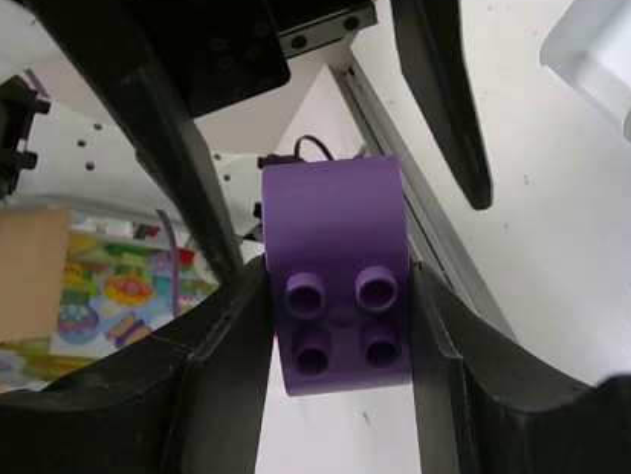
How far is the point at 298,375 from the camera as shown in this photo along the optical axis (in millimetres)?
140

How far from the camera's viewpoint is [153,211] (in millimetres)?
565

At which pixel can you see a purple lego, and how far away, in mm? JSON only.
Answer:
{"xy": [336, 220], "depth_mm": 131}

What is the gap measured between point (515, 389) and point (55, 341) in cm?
77.3

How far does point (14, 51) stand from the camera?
328 millimetres

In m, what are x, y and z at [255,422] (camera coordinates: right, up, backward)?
(-0.011, -0.036, -0.121)

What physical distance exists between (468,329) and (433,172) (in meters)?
0.504

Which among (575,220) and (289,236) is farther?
(575,220)

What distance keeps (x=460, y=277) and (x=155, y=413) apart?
0.475 metres

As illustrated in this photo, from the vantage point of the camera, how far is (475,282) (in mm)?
503

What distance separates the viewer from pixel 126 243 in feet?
2.650

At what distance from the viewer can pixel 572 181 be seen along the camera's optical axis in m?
0.431

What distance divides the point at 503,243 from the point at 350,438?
0.261 m

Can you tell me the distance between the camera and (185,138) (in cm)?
16.2

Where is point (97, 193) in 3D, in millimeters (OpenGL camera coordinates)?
(-178, 37, -506)

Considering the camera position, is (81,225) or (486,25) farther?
(81,225)

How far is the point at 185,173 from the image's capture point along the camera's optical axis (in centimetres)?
15.7

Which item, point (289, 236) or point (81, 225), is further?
point (81, 225)
